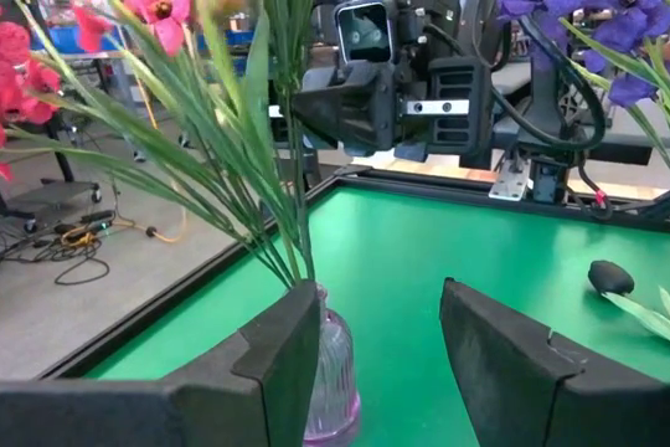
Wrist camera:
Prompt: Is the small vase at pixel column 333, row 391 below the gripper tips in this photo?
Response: Yes.

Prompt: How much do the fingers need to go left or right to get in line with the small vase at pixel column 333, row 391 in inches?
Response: 0.8in to the left.

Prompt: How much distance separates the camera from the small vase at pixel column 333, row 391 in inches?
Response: 11.0in.

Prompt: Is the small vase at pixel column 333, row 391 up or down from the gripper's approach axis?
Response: Down.

